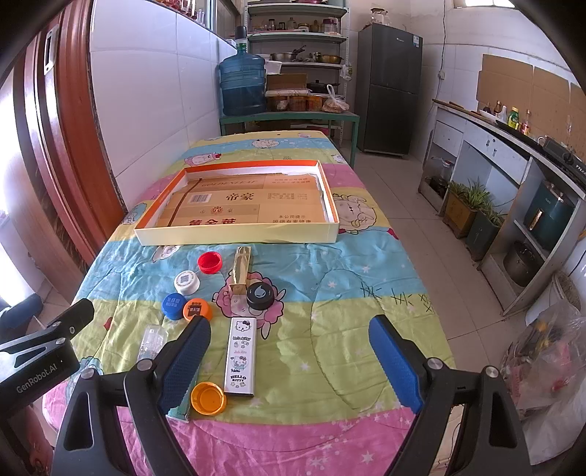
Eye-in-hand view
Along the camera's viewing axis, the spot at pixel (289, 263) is 10.8 inches out.
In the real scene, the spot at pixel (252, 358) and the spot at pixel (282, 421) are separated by 2.5 inches, point to point.
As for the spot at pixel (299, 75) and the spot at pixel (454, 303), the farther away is the spot at pixel (299, 75).
